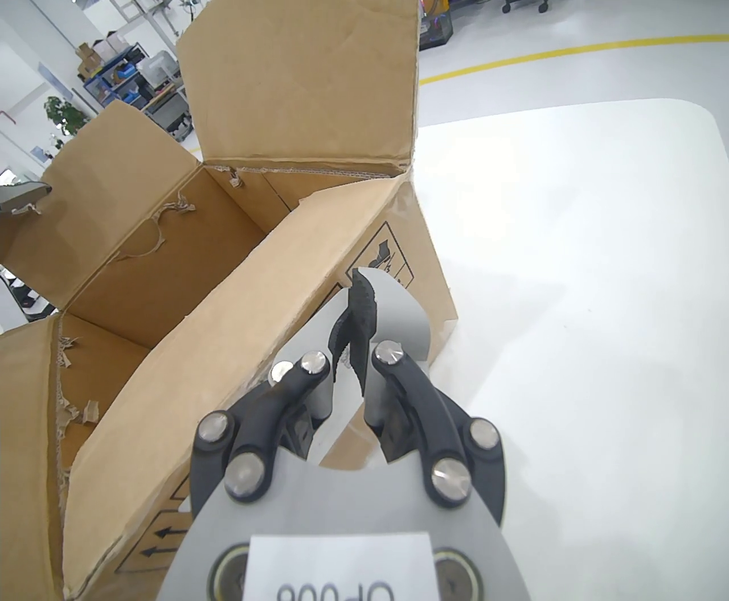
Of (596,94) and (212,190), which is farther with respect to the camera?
(596,94)

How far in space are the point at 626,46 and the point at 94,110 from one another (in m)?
6.52

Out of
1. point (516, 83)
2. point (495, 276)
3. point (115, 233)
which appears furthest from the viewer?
point (516, 83)

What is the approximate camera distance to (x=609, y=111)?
0.29 metres

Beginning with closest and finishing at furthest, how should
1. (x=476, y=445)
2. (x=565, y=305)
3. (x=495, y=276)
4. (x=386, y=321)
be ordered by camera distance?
1. (x=476, y=445)
2. (x=386, y=321)
3. (x=565, y=305)
4. (x=495, y=276)

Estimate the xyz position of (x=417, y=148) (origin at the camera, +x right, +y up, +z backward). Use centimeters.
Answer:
(10.0, 22.6, -42.9)

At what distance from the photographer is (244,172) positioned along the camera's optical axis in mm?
259

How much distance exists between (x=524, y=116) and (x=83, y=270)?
1.899 feet

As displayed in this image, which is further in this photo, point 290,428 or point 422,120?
point 422,120

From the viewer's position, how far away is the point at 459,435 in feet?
0.22

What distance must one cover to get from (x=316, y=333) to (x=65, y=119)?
6.91 meters

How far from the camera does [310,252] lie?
0.14 metres

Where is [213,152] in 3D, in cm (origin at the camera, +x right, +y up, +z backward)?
(-14.9, 14.6, -28.4)

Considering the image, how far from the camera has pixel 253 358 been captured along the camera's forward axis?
0.378 ft

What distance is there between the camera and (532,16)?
1.75 meters

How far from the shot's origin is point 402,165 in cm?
14.2

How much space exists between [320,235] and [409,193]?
0.05 m

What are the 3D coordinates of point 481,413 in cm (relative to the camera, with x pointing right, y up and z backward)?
(9.6, -9.3, -20.2)

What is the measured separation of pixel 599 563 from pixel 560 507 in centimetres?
3.3

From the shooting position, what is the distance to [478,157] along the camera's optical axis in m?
0.35

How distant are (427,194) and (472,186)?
0.06m

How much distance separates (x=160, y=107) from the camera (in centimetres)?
401.4

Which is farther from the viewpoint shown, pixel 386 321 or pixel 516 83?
pixel 516 83
